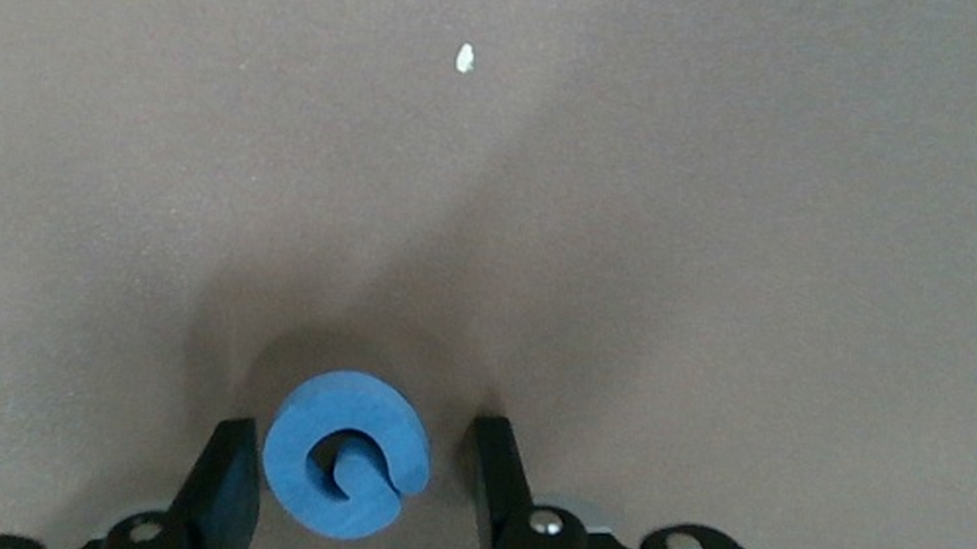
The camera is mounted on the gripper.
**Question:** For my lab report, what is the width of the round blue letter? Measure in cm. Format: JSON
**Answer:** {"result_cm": 3.3}

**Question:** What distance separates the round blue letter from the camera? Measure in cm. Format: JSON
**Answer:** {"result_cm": 15.1}

